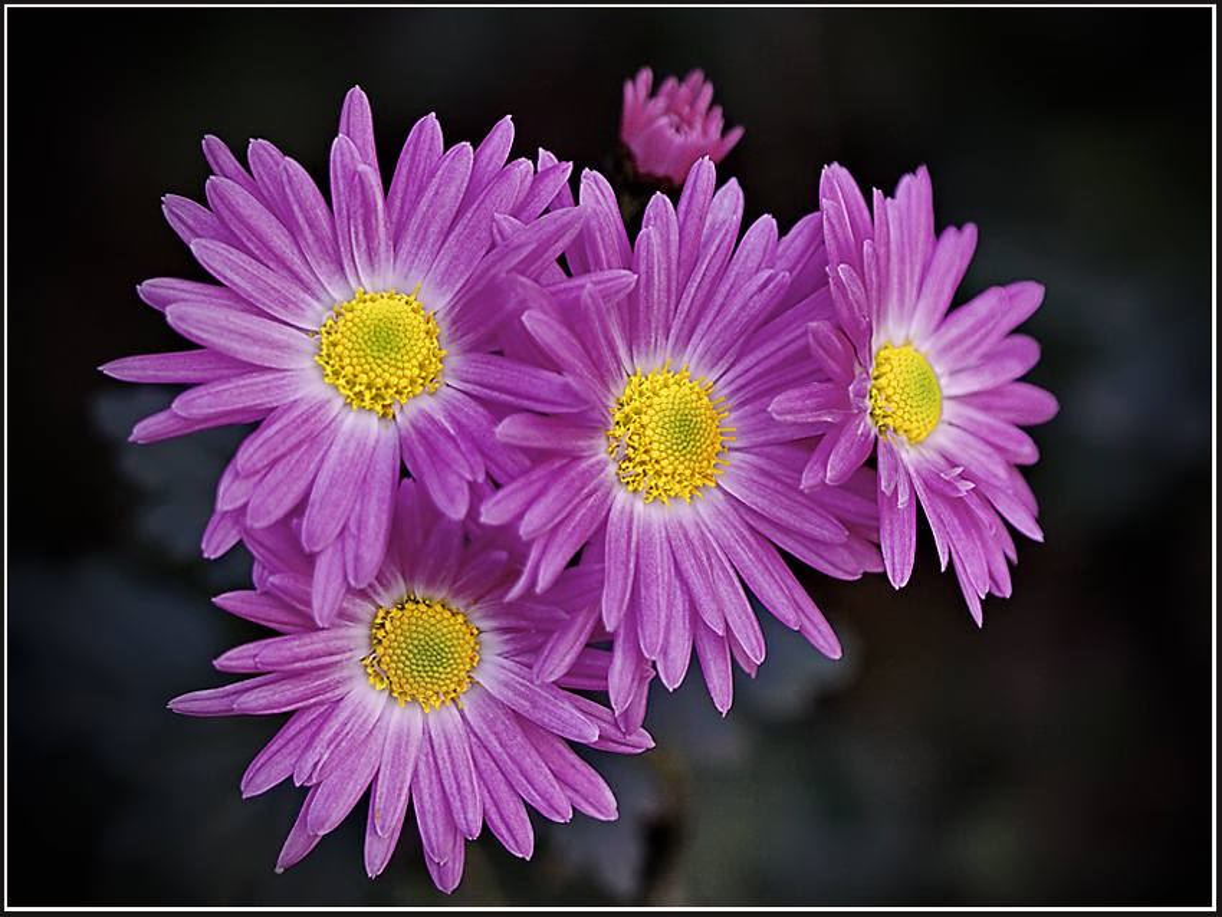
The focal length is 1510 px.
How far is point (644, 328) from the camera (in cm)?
15.8
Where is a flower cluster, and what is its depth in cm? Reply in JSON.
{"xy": [562, 450], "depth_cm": 14.8}
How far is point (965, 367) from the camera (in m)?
0.179
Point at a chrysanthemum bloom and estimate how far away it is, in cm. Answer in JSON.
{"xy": [685, 439], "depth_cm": 16.1}
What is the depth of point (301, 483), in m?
0.146
